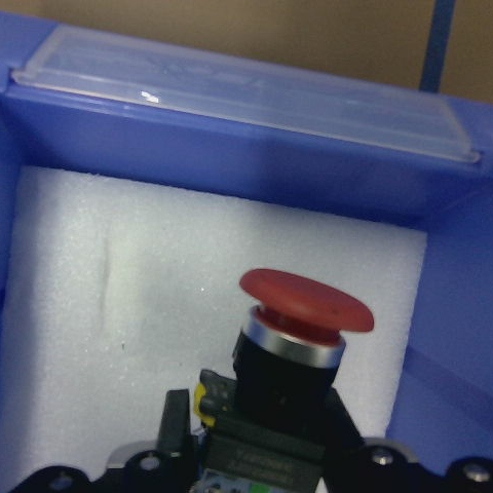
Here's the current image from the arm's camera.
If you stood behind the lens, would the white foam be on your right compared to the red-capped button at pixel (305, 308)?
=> no
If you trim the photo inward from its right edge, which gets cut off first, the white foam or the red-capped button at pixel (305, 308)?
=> the red-capped button
